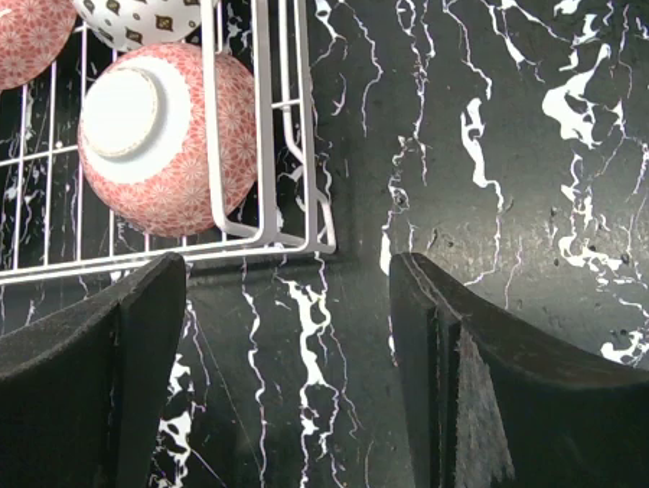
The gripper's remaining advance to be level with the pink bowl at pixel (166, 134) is 13 cm.
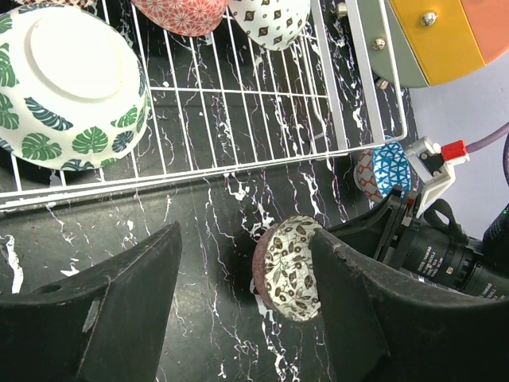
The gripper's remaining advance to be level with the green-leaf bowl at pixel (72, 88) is 8 cm.
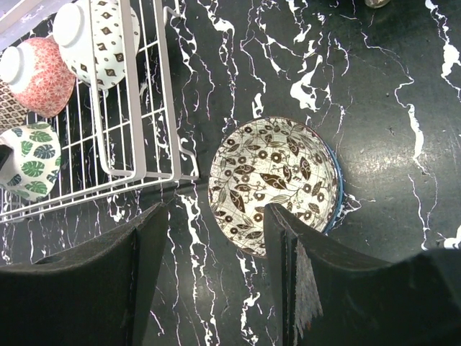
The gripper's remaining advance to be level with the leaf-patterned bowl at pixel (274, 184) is 9 cm.
